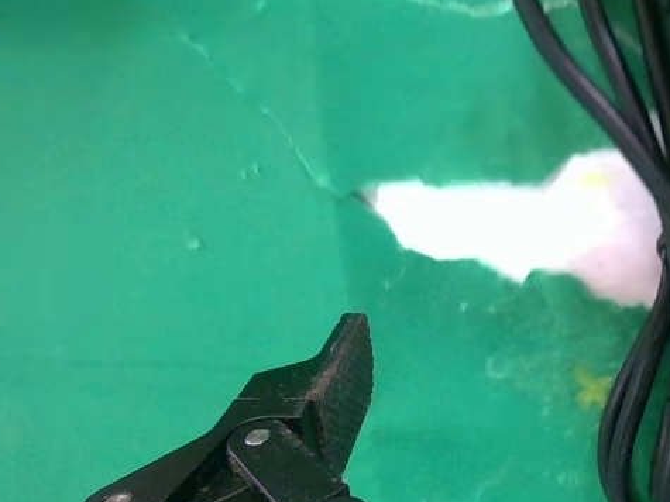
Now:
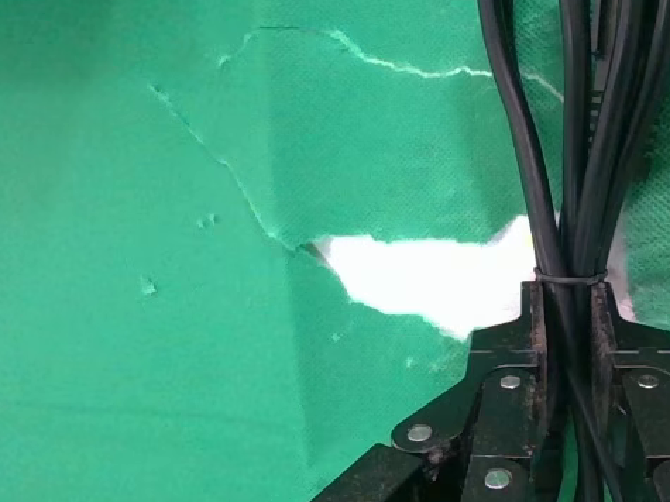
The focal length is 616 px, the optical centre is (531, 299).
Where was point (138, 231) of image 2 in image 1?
[181, 186]
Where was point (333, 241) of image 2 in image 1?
[381, 187]
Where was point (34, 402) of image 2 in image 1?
[86, 361]
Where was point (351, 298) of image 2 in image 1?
[402, 245]
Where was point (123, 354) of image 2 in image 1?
[172, 310]
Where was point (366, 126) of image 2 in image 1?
[412, 67]
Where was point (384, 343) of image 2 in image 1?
[437, 289]
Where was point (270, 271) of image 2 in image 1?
[317, 221]
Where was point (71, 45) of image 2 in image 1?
out of view
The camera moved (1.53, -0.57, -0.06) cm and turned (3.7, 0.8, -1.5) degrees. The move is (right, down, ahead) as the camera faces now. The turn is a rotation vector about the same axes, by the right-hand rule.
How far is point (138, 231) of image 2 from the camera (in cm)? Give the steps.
In image 1: (181, 186)
Lens distortion: small
With the camera's turn undone = (181, 186) rotated by (-3.7, -0.8, 1.5) degrees = (176, 217)
Shift in x = 176 - 138 = 38 px
Pixels from centre = 176 - 531 = -355 px
Depth = (focal length * move right - pixels from centre * move ahead) / shift = (616 * 1.53 - (-355) * (-0.06)) / 38 = (942.48 - 21.3) / 38 = 921.18 / 38 = 24.2 cm
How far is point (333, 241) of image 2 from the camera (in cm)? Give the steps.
In image 1: (381, 187)
Lens distortion: small
With the camera's turn undone = (381, 187) rotated by (-3.7, -0.8, 1.5) degrees = (376, 223)
Shift in x = 376 - 333 = 43 px
Pixels from centre = 376 - 531 = -155 px
Depth = (focal length * move right - pixels from centre * move ahead) / shift = (616 * 1.53 - (-155) * (-0.06)) / 43 = (942.48 - 9.3) / 43 = 933.18 / 43 = 21.7 cm
